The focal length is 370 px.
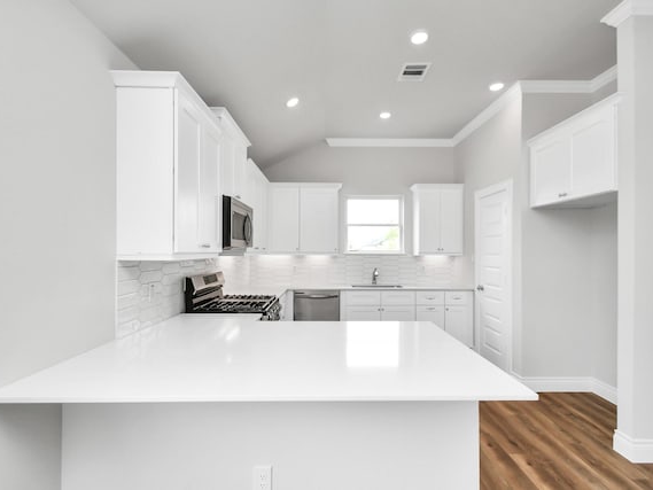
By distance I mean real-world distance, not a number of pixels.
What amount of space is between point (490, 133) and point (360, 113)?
1.54 m

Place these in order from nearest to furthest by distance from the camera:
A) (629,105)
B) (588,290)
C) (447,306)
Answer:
(629,105)
(588,290)
(447,306)

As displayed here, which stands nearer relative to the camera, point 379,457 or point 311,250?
point 379,457

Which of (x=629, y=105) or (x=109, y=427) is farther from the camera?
(x=629, y=105)

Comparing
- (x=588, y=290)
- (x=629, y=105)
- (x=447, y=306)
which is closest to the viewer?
(x=629, y=105)

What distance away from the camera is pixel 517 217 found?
371 cm

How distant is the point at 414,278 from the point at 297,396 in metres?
4.49

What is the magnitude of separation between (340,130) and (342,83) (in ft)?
4.85

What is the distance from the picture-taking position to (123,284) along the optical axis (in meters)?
2.05

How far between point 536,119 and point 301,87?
2337 mm

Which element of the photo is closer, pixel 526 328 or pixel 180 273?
pixel 180 273

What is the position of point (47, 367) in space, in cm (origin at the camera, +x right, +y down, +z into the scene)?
(-110, 48, 149)

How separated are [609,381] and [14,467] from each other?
4.30 m

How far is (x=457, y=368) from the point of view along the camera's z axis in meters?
1.44

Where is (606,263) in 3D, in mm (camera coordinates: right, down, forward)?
(2659, 174, 3477)

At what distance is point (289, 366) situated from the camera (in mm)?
1490

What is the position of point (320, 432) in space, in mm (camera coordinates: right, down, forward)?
(-23, 774, 1540)

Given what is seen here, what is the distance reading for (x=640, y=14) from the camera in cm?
240

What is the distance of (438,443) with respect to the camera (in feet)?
5.07

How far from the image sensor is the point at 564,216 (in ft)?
11.8

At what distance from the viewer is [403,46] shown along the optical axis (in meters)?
2.96

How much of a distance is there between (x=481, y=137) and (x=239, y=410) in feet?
14.1

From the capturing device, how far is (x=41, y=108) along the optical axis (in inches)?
57.7
